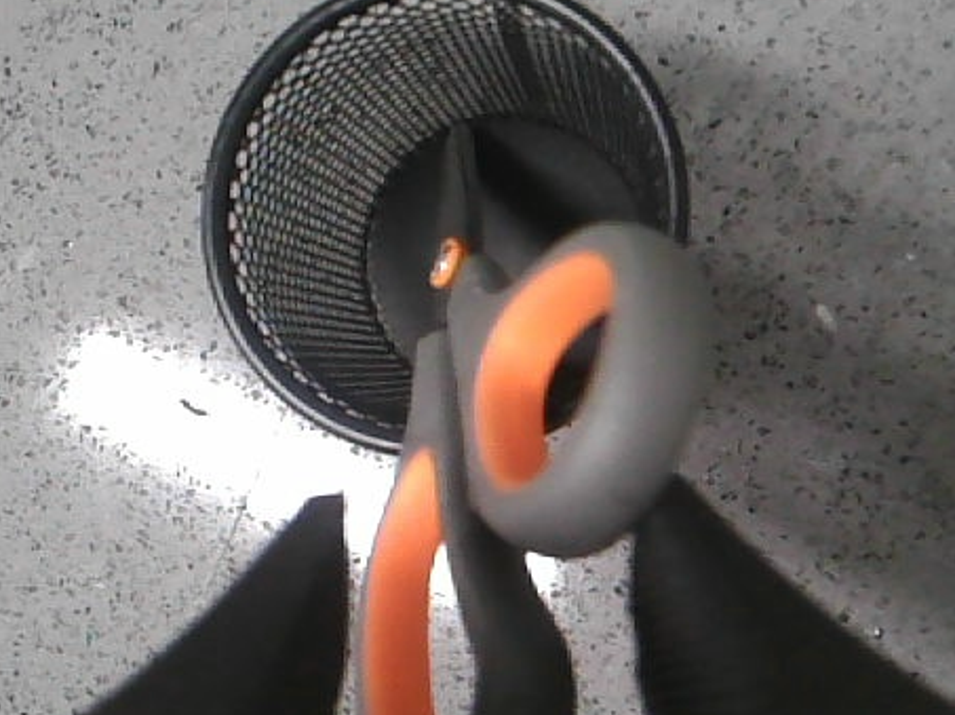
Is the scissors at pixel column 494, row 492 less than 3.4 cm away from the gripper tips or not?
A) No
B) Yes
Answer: B)
